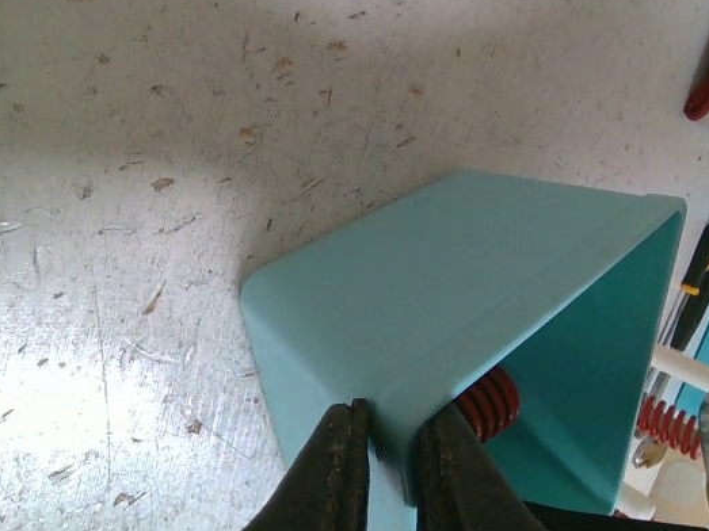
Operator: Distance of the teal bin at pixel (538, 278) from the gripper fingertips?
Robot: 0.045 meters.
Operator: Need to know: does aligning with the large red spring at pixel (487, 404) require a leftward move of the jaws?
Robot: Nope.
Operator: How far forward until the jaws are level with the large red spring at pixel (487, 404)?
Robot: 0.060 meters.
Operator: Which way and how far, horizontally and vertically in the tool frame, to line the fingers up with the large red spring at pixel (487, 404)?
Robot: Right 0.028 meters, down 0.047 meters.
